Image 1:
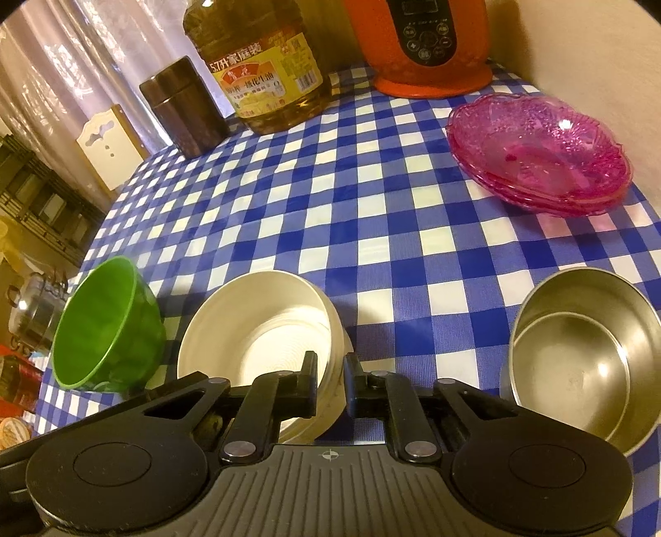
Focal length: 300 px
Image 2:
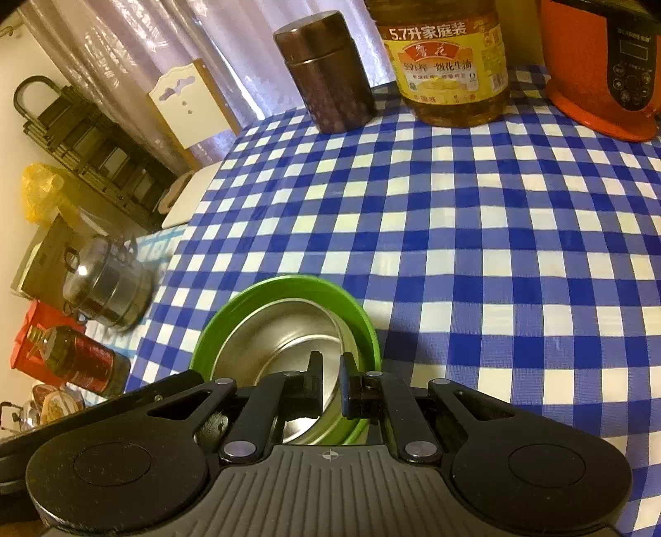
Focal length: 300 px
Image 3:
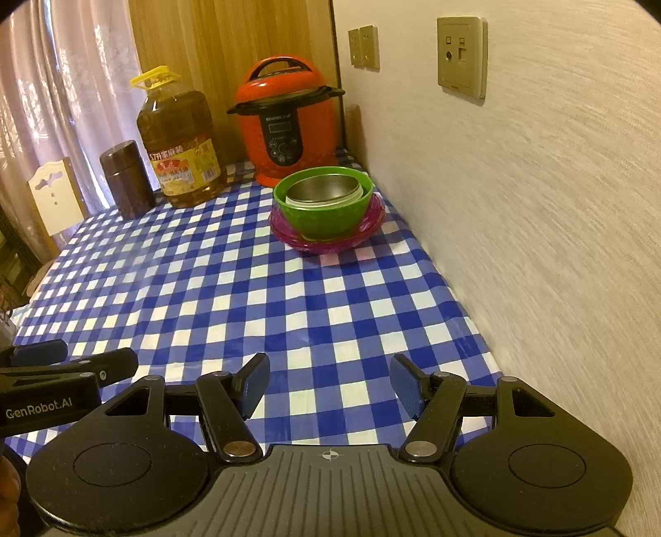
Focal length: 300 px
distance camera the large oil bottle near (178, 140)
Approximately 557 mm
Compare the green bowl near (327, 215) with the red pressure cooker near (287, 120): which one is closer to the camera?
The green bowl
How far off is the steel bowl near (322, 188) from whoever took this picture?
Approximately 487 mm
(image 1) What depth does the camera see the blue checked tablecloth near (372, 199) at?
Approximately 298 mm
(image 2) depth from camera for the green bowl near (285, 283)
Approximately 214 mm
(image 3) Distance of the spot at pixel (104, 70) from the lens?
Approximately 1002 mm
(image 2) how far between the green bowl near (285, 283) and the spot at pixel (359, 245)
Approximately 136 mm
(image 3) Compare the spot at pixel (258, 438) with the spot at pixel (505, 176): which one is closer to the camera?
The spot at pixel (505, 176)
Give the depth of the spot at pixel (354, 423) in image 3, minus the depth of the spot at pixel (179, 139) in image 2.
-995 mm
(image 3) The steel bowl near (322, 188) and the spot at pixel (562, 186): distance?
Approximately 373 mm
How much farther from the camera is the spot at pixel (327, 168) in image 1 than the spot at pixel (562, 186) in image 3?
180 mm
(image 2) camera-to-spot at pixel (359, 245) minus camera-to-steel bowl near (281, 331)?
Approximately 104 mm
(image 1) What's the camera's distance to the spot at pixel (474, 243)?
Approximately 231 mm
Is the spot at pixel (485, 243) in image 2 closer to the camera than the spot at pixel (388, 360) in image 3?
Yes
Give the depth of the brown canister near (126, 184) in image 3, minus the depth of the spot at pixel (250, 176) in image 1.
233 mm
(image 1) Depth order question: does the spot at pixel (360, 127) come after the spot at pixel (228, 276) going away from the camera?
Yes
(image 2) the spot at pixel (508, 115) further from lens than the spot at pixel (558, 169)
Yes
